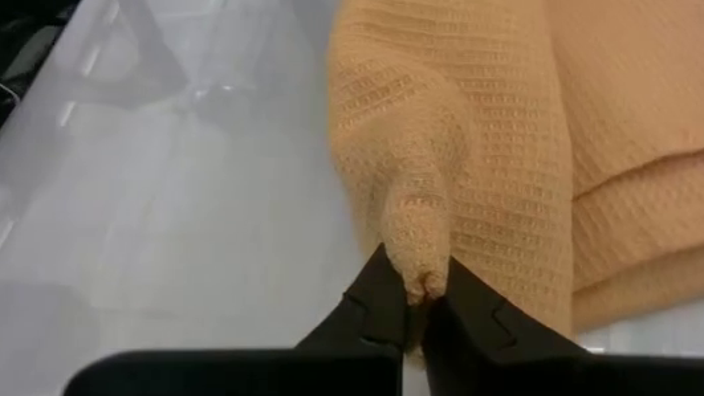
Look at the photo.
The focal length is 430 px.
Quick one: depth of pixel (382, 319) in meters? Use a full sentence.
Pixel (382, 319) has a depth from the camera of 0.07m.
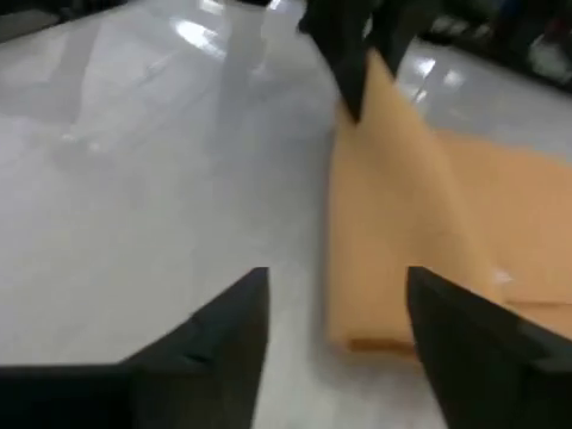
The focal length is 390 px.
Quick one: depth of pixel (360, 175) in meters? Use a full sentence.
Pixel (360, 175) has a depth from the camera of 0.23m.
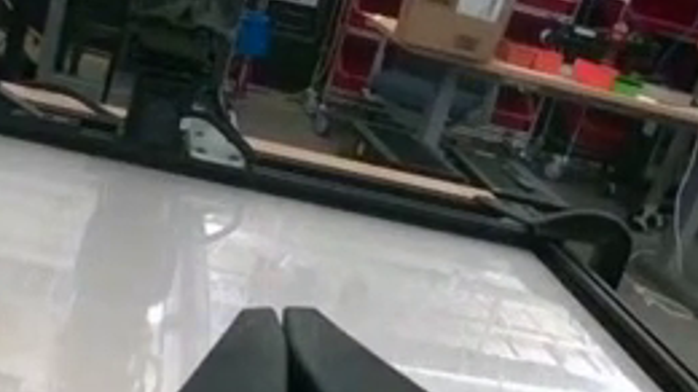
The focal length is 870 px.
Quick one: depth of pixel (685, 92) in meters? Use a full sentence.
Pixel (685, 92) has a depth from the camera of 3.85m.
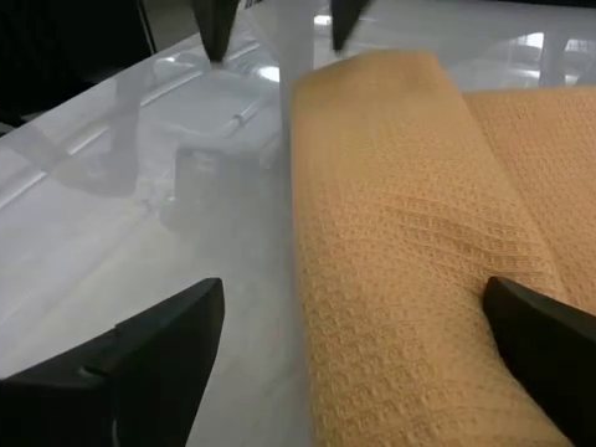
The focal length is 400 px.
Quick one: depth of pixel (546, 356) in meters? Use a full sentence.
Pixel (546, 356) has a depth from the camera of 0.08m.
